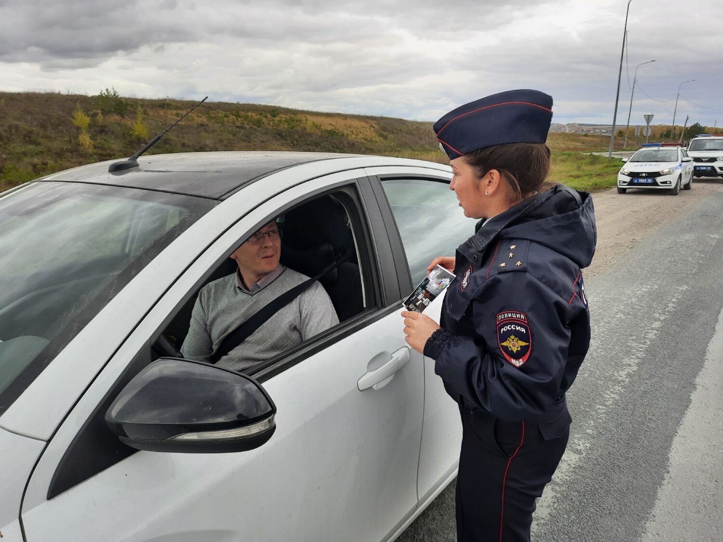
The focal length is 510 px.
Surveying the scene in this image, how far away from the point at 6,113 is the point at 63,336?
33608 mm

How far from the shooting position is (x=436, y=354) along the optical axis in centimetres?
145

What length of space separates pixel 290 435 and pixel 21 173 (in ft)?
55.6

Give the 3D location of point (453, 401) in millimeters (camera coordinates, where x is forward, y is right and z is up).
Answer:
(2049, 374, -527)

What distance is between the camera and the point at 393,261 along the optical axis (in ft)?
6.15

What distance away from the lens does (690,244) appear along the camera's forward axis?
8.05 meters

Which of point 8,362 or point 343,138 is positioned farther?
point 343,138

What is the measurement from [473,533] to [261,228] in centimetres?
122

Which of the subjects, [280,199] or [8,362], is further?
[280,199]

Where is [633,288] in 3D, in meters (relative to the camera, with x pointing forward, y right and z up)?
(5.75, 3.09, -0.20)

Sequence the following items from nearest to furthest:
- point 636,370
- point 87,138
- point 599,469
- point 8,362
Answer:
point 8,362 → point 599,469 → point 636,370 → point 87,138

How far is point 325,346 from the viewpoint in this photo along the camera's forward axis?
155 cm

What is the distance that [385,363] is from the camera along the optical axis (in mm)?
1644

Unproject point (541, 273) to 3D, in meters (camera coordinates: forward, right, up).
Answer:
(1.28, 0.46, -0.01)

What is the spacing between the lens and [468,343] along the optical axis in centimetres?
140

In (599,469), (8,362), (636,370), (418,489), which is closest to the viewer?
(8,362)

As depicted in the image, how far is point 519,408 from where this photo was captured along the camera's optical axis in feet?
4.24

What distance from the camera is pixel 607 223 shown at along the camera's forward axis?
33.0ft

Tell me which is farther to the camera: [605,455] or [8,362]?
[605,455]

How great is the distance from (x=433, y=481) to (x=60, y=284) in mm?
1488

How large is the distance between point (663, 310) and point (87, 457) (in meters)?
5.40

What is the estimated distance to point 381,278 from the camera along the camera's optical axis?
1.82 metres

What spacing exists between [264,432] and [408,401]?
2.60 feet
